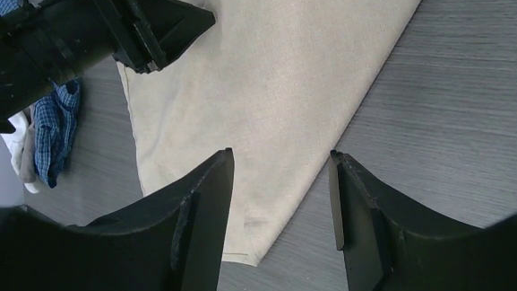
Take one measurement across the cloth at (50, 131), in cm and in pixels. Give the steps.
True size: about 5.3 cm
Edge pixels: (36, 130), (73, 135)
Size in pixels = sqrt((73 - 36)^2 + (135 - 130)^2) = 37 px
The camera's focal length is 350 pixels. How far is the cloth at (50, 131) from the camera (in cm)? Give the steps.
Depth = focal length * true size / size in pixels = 350 * 5.3 / 37 = 50.1 cm
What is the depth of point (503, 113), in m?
0.25
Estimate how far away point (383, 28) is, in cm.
28.0
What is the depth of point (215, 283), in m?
0.12
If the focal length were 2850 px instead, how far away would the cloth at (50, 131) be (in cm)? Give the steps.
Depth = focal length * true size / size in pixels = 2850 * 5.3 / 37 = 408.2 cm
